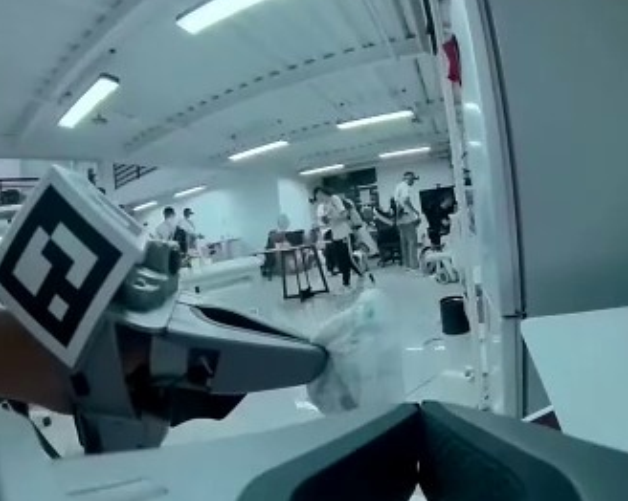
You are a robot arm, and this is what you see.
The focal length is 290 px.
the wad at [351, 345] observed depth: 17.7 cm
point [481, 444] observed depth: 6.0 cm
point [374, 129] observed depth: 392.2 cm
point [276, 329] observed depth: 20.2 cm
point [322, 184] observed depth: 438.3 cm
